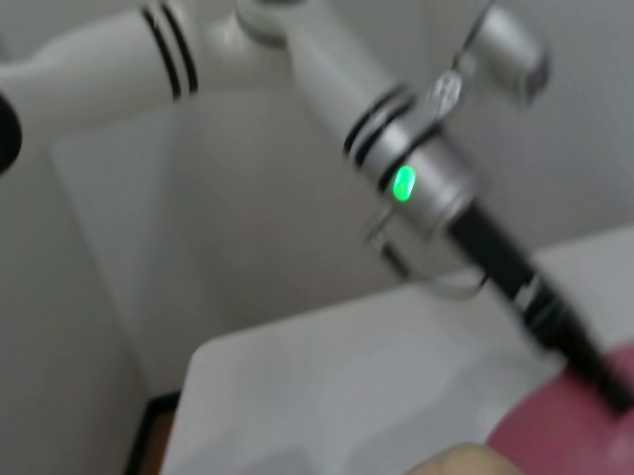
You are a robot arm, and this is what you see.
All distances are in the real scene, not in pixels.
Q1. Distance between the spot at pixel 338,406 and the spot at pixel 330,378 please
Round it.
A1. about 2 inches

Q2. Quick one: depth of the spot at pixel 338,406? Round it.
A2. about 23 inches

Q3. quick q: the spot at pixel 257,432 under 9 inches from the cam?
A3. no

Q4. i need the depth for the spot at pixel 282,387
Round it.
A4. about 25 inches

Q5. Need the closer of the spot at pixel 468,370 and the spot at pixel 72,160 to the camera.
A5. the spot at pixel 468,370

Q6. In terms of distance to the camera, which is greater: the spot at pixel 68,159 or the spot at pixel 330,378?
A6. the spot at pixel 68,159

